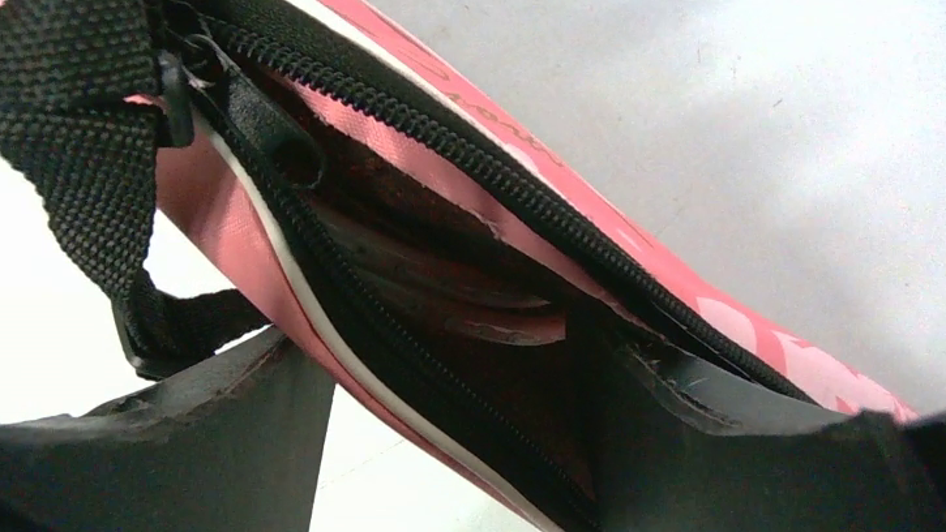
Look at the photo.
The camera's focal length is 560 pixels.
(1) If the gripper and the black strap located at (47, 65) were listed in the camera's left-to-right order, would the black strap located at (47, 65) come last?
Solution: No.
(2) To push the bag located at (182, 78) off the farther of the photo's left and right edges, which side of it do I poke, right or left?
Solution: Left.
